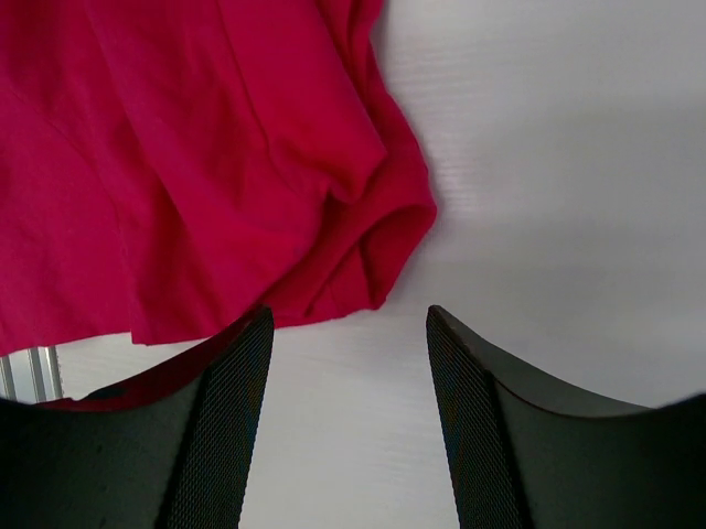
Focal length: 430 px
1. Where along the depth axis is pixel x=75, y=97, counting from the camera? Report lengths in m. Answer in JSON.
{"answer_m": 0.246}
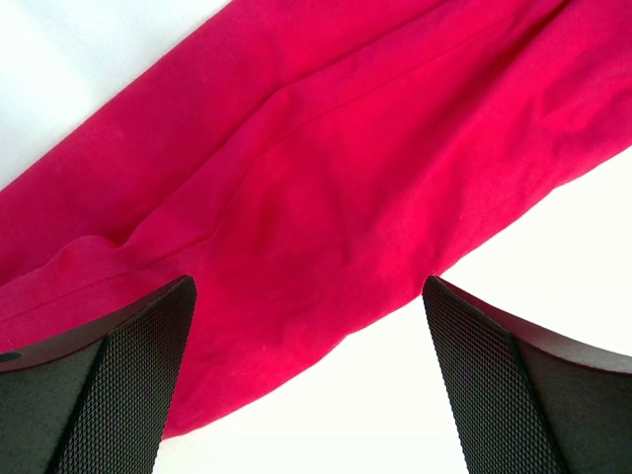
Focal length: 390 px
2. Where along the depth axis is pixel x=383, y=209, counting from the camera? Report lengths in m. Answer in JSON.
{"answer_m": 0.192}
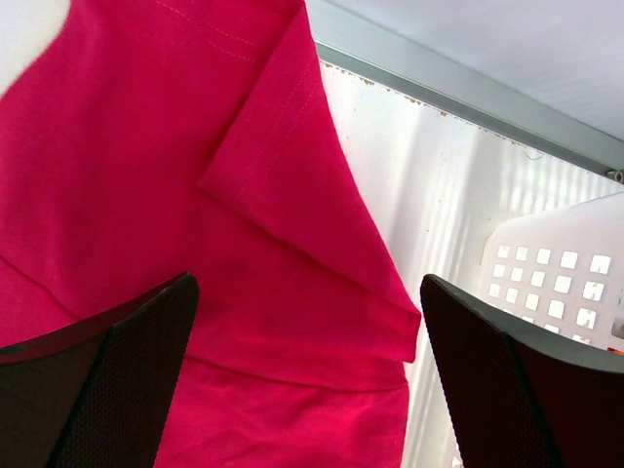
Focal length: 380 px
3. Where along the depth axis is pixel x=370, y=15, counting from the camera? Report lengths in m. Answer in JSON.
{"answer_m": 0.189}
